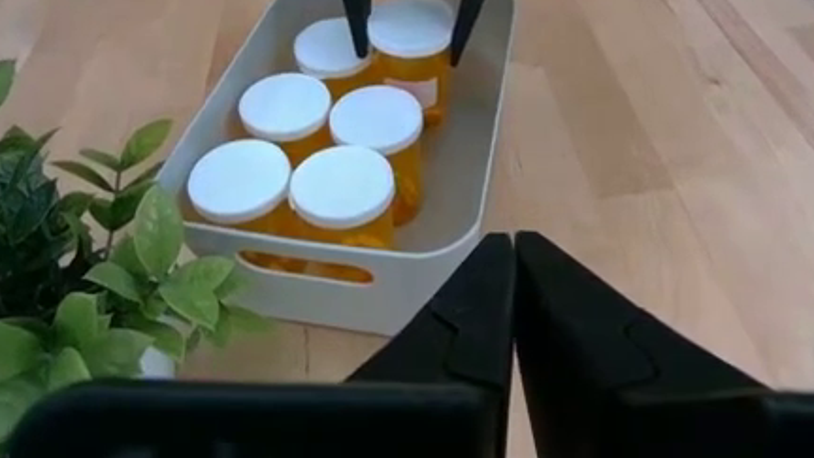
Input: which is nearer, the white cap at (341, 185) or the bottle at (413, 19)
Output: It looks like the white cap is nearer.
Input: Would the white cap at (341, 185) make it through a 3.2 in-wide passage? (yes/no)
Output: yes
